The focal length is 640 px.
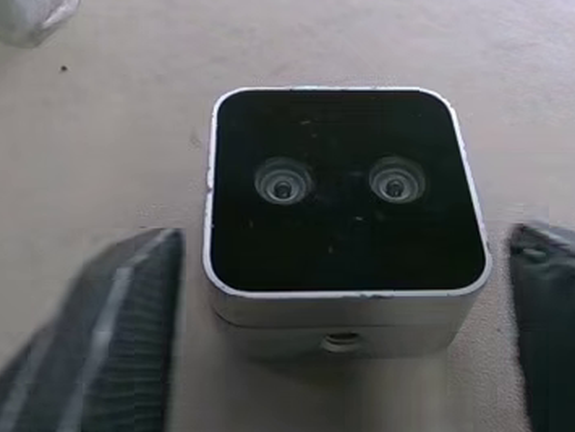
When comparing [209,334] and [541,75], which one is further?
[541,75]

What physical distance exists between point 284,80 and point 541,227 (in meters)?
0.07

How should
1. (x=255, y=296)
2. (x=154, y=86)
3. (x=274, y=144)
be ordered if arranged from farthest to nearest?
(x=154, y=86) → (x=274, y=144) → (x=255, y=296)

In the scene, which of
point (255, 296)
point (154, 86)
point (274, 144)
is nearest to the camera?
point (255, 296)

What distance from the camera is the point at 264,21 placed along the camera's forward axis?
0.16m

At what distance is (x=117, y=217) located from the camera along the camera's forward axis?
4.95 inches

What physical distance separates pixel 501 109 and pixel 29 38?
11.5 centimetres

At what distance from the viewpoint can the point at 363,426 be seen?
0.10 meters

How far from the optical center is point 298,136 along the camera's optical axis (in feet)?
0.36

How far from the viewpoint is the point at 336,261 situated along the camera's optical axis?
0.09m

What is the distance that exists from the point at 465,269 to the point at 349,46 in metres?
0.08

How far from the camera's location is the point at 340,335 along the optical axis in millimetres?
100

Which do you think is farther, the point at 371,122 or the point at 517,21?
the point at 517,21

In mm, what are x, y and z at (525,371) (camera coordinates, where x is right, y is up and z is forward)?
(35, -23, 94)

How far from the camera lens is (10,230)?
124mm

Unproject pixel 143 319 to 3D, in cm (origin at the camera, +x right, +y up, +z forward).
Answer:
(-1.9, -1.4, 8.6)

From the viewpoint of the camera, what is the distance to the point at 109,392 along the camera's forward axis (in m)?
0.07

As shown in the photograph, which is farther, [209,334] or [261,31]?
[261,31]

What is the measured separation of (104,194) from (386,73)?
7.1 cm

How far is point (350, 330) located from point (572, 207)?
0.194ft

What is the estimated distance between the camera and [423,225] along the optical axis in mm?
97

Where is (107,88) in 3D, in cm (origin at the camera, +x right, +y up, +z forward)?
(-4.2, 3.0, 14.9)

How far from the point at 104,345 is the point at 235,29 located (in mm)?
111
